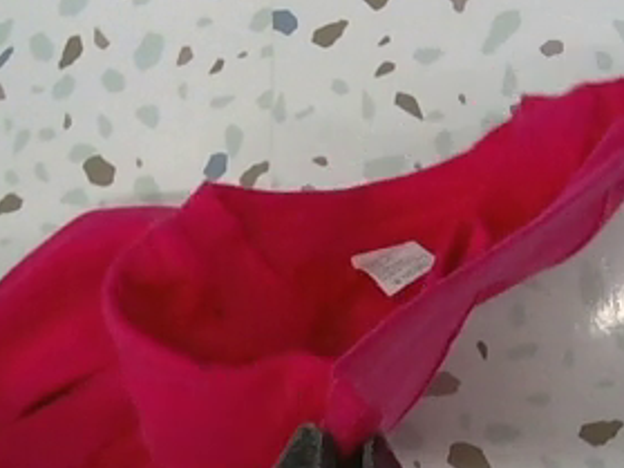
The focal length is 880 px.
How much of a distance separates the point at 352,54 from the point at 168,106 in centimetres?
10.4

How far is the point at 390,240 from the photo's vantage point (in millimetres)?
378

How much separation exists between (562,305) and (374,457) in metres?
0.299

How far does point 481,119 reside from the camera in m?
0.423

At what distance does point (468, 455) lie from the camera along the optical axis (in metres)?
0.405

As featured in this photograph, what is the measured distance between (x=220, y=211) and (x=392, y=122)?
0.128 m

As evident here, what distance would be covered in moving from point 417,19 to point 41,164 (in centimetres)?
22.4

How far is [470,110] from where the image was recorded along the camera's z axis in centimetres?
42.5

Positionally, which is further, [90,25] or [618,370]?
[90,25]

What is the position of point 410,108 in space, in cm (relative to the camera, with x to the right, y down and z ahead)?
(4.8, -6.0, 43.6)

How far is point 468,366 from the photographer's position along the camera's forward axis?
0.409 m

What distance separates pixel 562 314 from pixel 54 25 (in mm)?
323

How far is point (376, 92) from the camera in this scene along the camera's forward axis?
1.453 ft

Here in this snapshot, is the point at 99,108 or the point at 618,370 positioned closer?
the point at 618,370

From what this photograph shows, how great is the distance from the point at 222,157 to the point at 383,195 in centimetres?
11.8

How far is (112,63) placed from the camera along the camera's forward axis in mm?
499

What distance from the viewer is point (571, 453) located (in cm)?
38.9

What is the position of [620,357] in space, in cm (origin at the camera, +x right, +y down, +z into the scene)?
(13.9, 5.5, 38.7)

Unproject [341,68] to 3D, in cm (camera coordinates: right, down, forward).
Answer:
(1.5, -8.2, 45.1)

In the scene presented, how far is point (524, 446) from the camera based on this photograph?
1.301 ft
